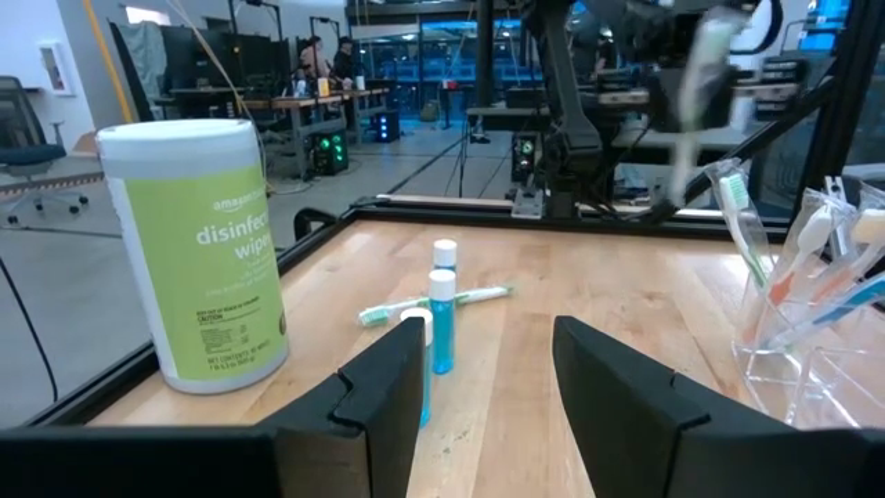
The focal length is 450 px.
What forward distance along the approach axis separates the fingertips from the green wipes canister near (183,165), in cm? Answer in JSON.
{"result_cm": 21.6}
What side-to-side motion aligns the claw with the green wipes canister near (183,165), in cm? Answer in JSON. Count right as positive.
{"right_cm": -19.5}
